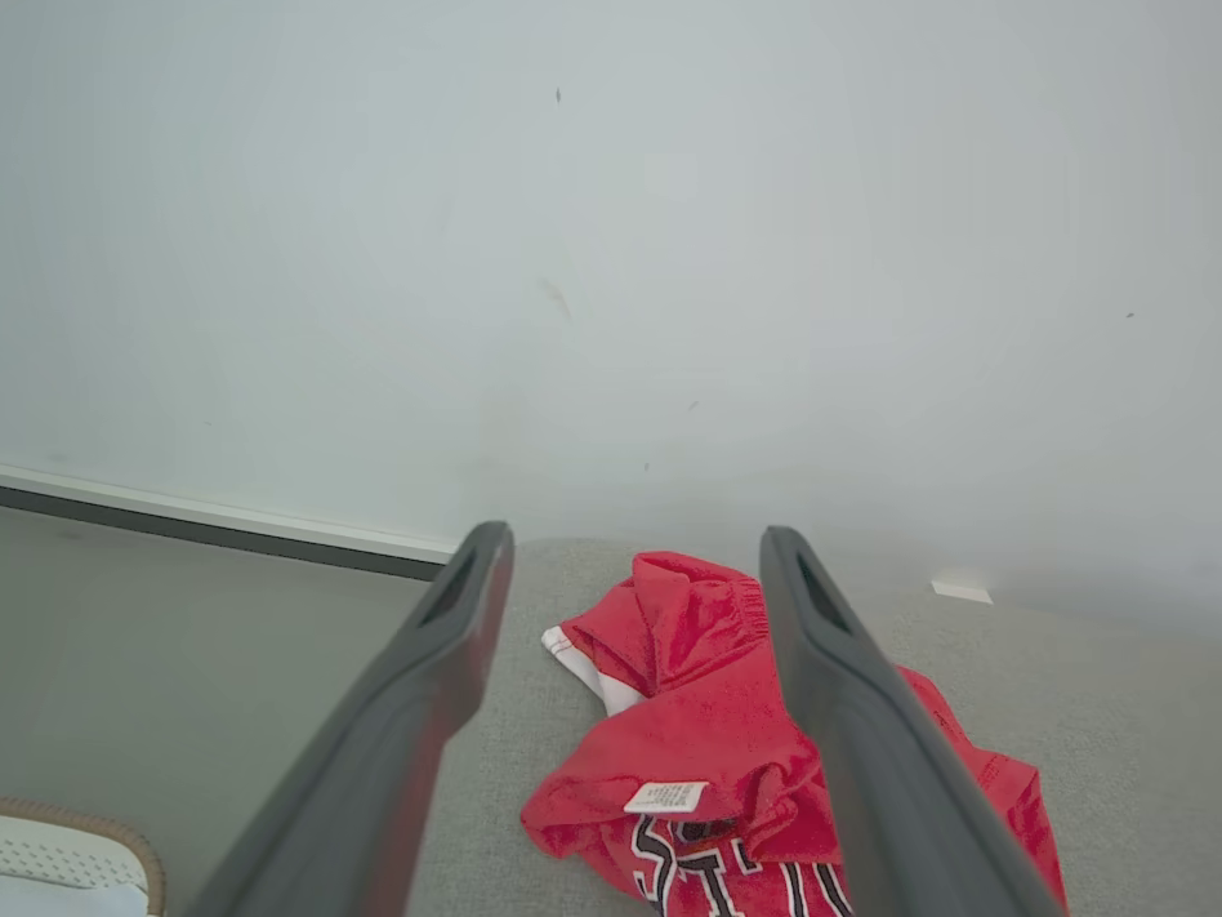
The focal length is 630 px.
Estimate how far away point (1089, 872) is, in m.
0.32
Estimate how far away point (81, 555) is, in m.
0.75
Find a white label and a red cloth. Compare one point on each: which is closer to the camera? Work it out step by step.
White label: pixel (664, 796), depth ≈ 23.9 cm
Red cloth: pixel (664, 648), depth ≈ 31.4 cm
Comparison: 23.9 < 31.4
Closer: white label
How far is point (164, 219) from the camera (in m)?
0.54
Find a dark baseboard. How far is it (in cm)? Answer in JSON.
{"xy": [401, 570], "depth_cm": 82.0}
